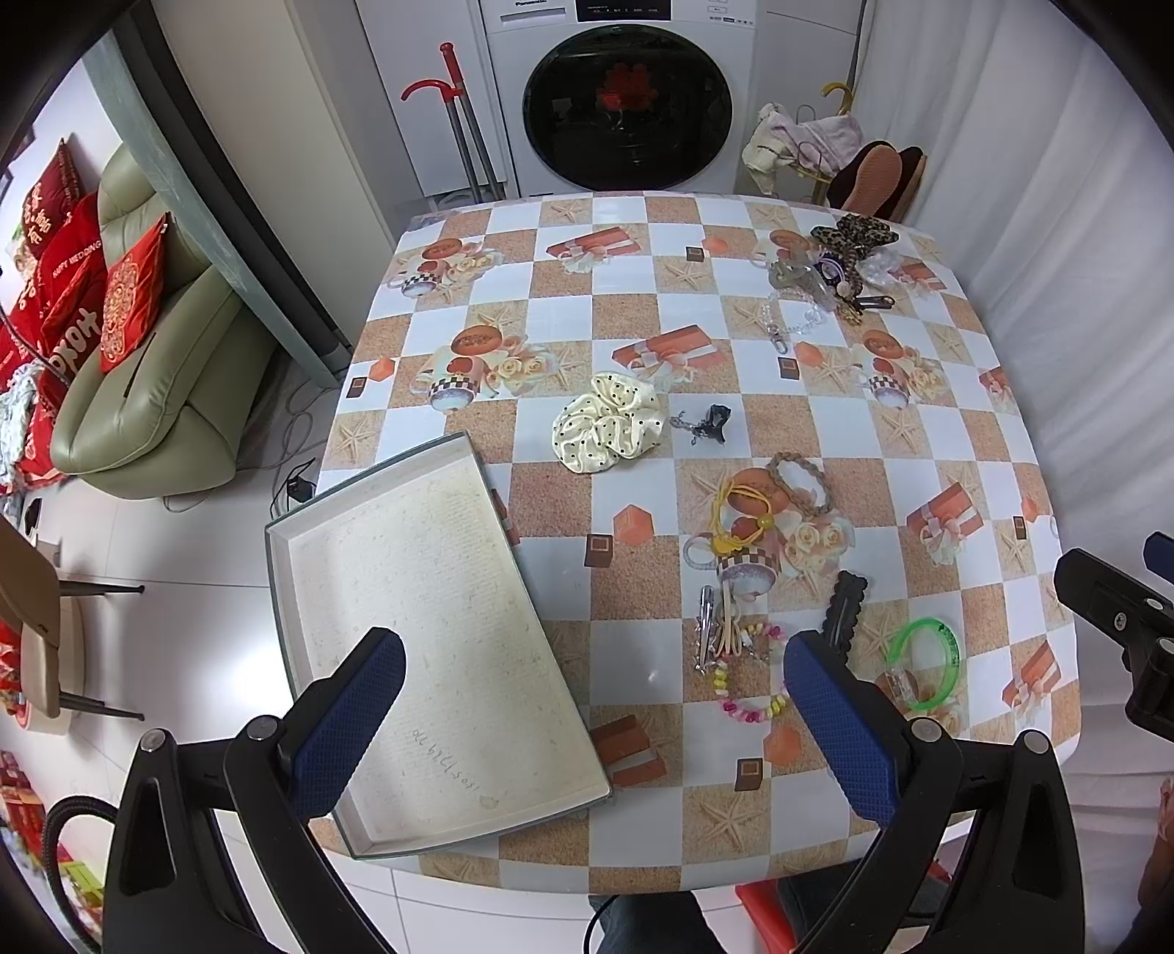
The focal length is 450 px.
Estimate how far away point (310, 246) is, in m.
0.773
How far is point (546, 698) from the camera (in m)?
0.303
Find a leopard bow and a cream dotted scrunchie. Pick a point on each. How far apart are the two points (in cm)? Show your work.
Leopard bow: at (850, 235), depth ≈ 42.9 cm
Cream dotted scrunchie: at (608, 428), depth ≈ 35.9 cm
Gap across the image ≈ 41.5 cm
Depth gap = 42.9 − 35.9 = 7.0 cm
Straight-line distance = √(gap across the image² + depth gap²) = √(41.5² + 7.0²) = 42.1 cm
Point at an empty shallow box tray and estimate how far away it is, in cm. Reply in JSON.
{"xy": [412, 587], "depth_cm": 33.5}
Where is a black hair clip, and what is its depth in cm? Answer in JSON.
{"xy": [844, 606], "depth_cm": 30.7}
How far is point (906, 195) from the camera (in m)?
0.619
